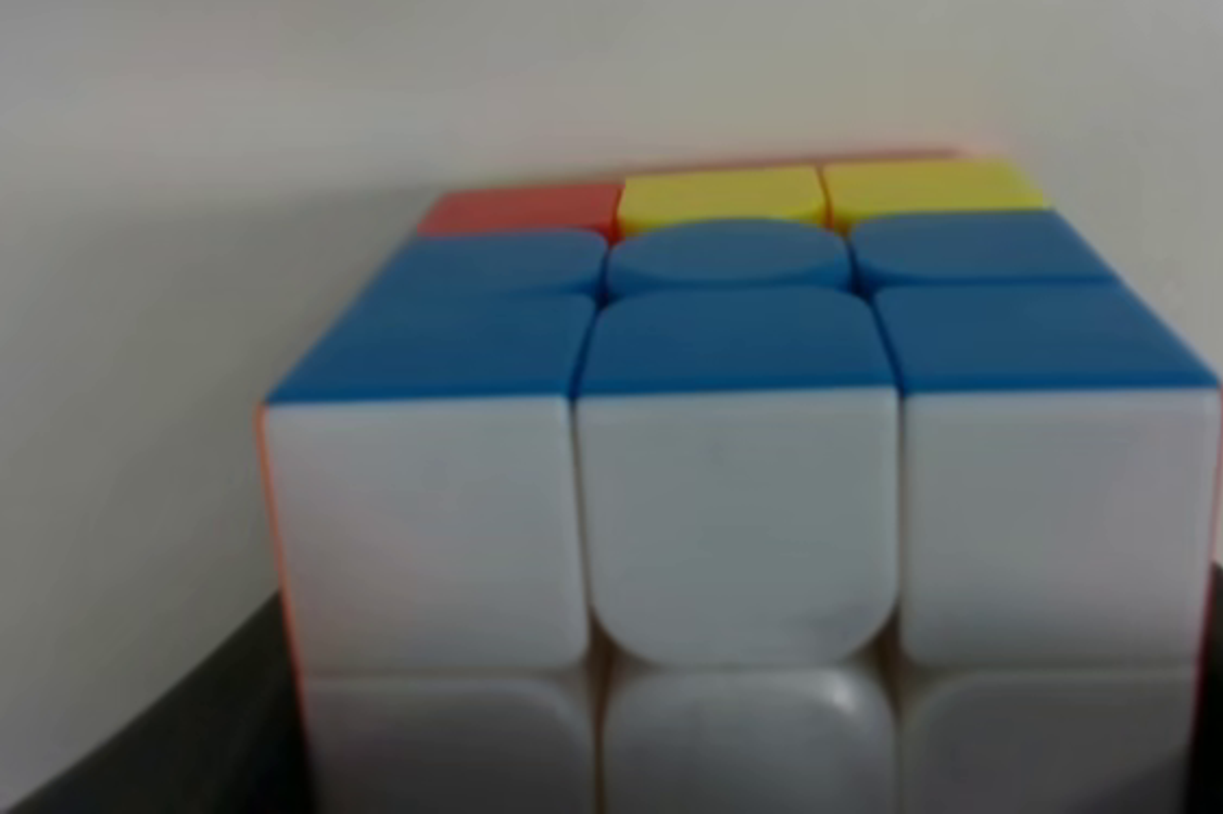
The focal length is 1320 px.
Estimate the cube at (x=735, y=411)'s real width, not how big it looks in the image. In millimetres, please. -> approx. 19 millimeters
